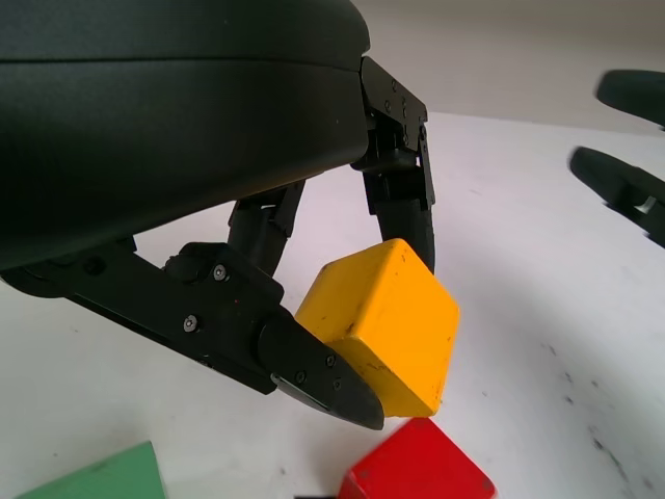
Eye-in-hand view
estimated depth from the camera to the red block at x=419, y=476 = 6.6 inches
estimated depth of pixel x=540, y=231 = 13.8 inches
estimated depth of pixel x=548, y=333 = 11.0 inches
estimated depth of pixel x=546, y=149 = 17.5 inches
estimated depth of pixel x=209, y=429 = 8.3 inches
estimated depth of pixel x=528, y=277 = 12.3 inches
